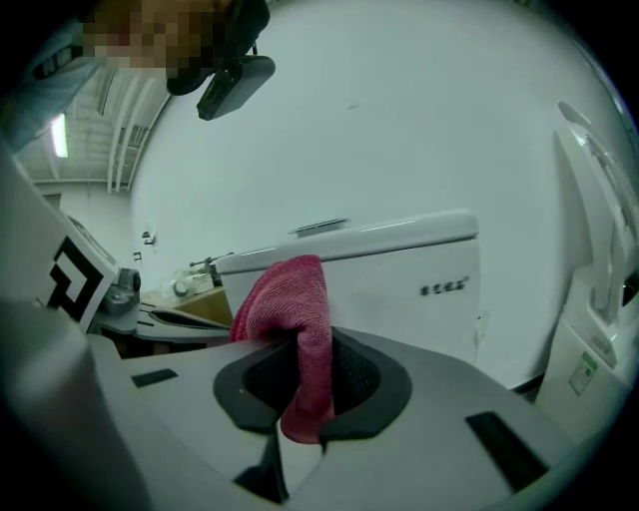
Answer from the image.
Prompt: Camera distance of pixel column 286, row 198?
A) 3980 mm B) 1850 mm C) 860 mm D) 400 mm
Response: D)

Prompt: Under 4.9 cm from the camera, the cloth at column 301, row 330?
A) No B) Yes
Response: A)

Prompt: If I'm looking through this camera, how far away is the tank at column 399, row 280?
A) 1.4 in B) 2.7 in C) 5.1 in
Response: C)

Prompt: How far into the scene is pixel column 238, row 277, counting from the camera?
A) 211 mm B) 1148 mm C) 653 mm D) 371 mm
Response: A)

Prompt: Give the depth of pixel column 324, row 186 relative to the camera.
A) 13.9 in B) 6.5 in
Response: A)

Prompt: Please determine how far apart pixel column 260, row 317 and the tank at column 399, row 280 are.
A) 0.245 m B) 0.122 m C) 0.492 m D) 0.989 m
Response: B)

